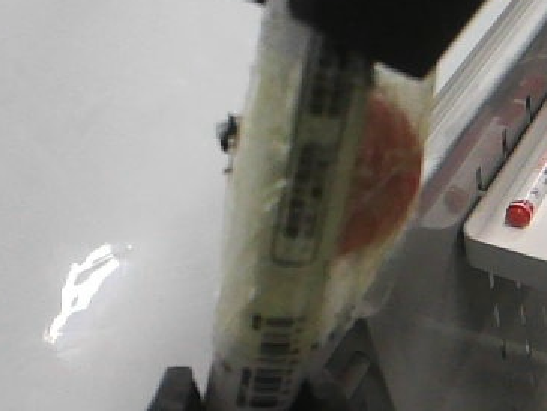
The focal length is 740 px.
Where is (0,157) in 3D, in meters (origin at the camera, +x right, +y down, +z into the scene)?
(-0.085, -0.015, 0.228)

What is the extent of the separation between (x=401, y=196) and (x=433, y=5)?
0.03 meters

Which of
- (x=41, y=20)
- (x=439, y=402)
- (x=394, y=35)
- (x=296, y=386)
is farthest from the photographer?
(x=439, y=402)

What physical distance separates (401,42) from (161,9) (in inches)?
7.93

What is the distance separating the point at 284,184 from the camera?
91 mm

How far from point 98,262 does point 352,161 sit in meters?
0.15

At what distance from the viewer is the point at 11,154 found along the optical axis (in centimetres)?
23.0

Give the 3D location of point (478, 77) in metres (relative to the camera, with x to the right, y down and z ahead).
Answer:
(0.092, -0.057, 0.338)

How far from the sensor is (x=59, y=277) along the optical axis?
0.23 m

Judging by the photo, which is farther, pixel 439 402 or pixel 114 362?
pixel 439 402

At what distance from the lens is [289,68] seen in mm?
86

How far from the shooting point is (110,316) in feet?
0.75

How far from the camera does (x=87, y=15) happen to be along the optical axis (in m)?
0.26

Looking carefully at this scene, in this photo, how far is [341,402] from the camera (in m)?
0.10

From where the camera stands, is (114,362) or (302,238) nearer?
(302,238)

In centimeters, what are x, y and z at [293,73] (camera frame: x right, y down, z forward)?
(0.2, -1.5, 8.6)

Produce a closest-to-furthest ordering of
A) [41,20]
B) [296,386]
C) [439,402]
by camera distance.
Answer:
[296,386] < [41,20] < [439,402]

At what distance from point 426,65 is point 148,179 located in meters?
0.17

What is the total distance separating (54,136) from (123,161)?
2.4 cm

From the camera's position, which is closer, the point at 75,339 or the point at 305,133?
the point at 305,133

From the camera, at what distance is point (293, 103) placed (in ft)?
0.29

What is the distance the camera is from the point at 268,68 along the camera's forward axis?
8.8 centimetres
